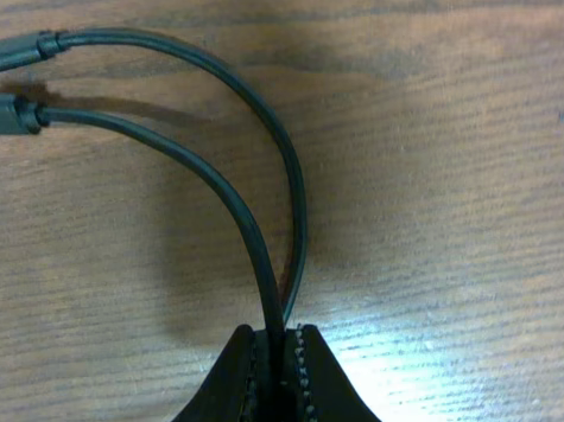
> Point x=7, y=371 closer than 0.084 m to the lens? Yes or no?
No.
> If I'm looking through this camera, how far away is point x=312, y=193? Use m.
0.13 m.
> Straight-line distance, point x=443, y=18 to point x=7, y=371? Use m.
0.20 m.
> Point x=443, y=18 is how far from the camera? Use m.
0.13 m.
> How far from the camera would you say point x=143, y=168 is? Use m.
0.13 m.
